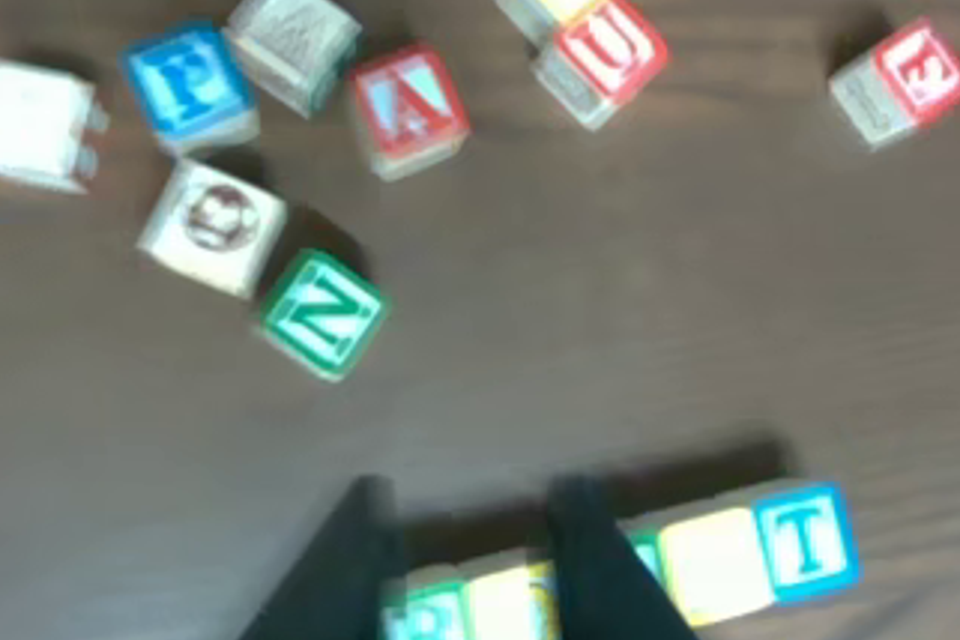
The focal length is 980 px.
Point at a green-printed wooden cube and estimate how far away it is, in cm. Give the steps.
Position in the image: (327, 306)
Endpoints: (279, 284), (365, 344)
Span in pixels = sqrt((365 - 279)^2 + (344 - 284)^2) = 105 px
Real span: about 3.1 cm
Depth = focal length * real span / span in pixels = 980 * 3.1 / 105 = 28.9 cm
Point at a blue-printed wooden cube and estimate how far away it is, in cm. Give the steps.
Position in the image: (814, 566)
Endpoints: (796, 492), (819, 594)
Span in pixels = sqrt((819 - 796)^2 + (594 - 492)^2) = 105 px
Real span: about 3.2 cm
Depth = focal length * real span / span in pixels = 980 * 3.2 / 105 = 29.9 cm
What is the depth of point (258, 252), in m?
0.295
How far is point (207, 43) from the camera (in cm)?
30.5
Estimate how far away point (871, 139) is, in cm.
36.6
